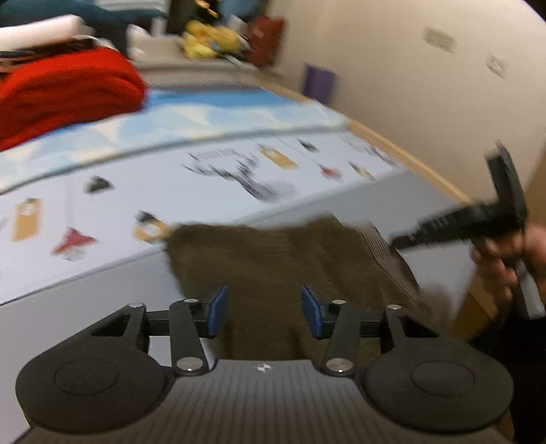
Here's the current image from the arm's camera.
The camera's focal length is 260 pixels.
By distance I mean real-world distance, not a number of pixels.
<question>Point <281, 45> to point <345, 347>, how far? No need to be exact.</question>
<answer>1.73 meters.</answer>
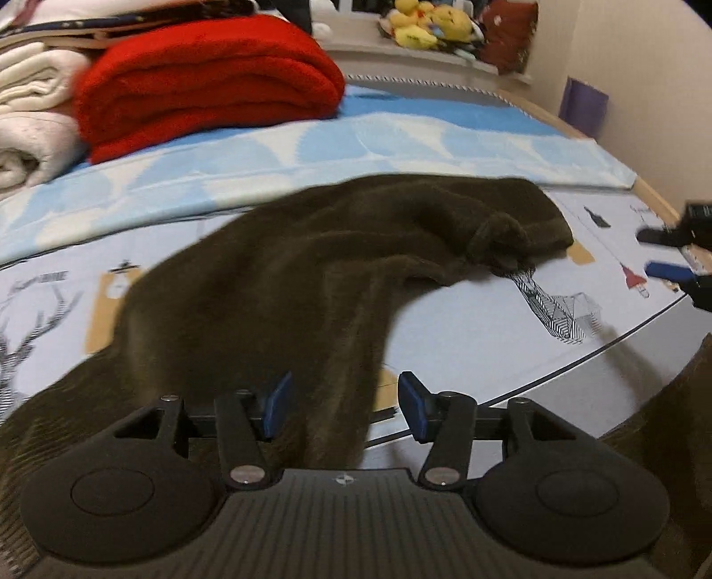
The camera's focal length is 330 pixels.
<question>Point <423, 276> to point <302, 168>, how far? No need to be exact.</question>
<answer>0.27 meters.</answer>
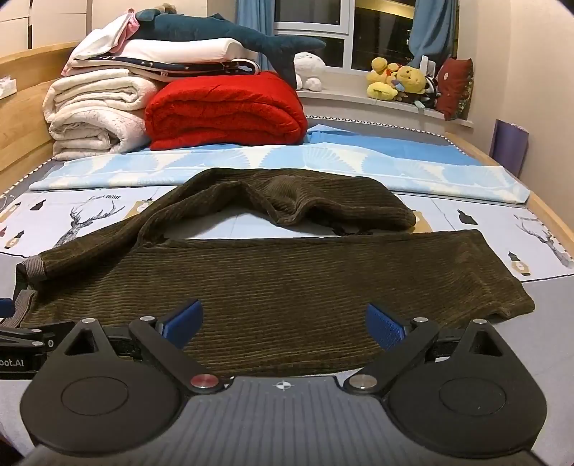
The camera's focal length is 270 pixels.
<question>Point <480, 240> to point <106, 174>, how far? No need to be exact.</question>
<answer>1.02 meters.</answer>
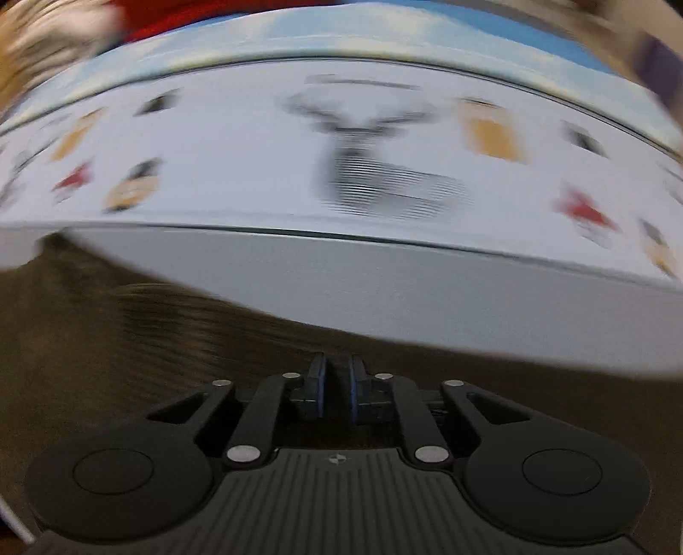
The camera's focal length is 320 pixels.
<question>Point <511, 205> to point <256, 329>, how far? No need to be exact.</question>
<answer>0.25 meters.</answer>
